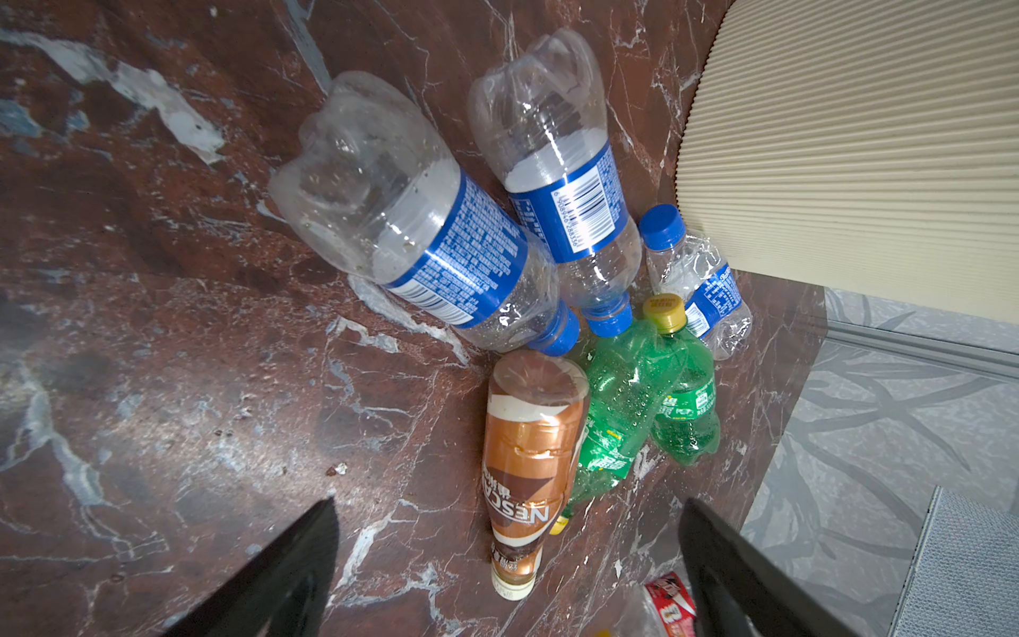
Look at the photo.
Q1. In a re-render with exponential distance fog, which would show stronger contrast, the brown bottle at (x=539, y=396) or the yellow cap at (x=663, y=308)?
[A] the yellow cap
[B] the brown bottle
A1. [B] the brown bottle

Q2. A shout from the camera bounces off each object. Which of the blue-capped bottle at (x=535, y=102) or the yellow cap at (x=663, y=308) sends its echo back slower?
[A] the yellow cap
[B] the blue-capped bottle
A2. [A] the yellow cap

